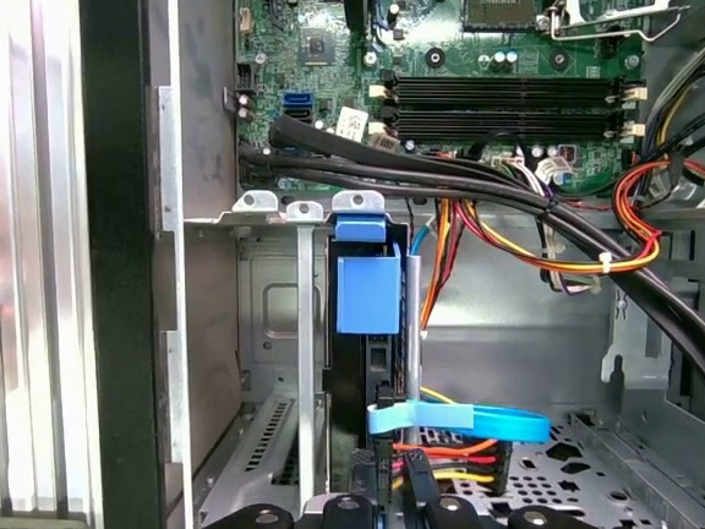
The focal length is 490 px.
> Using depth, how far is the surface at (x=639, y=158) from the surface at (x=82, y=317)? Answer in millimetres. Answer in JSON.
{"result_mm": 372}
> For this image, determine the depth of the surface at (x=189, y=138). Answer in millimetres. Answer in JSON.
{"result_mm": 225}
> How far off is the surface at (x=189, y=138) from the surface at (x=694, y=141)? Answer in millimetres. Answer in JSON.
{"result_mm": 300}
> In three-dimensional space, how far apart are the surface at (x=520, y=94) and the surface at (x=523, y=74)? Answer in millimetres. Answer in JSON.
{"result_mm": 14}
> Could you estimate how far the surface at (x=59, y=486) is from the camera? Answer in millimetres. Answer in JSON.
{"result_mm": 341}
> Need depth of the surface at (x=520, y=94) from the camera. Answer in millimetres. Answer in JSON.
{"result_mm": 288}
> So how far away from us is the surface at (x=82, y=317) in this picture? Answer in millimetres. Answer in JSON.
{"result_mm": 331}
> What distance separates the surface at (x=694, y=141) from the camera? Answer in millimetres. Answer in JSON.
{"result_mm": 299}
